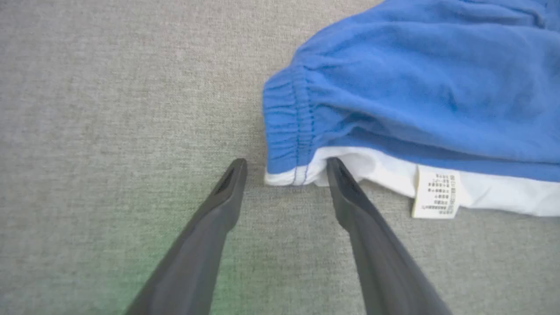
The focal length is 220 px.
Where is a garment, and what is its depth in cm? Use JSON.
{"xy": [444, 105], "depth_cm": 11.1}
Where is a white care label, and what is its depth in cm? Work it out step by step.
Location: (438, 189)
Endpoints: (434, 218), (440, 170)
Apparent span = sqrt((440 - 434)**2 + (218 - 170)**2) = 48 px
Physical span ~ 2.6 cm
Depth = focal length * physical span / apparent span = 220 * 2.6 / 48 = 11.9 cm
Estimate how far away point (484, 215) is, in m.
0.117
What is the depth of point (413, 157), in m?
0.113
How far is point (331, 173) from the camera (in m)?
0.097
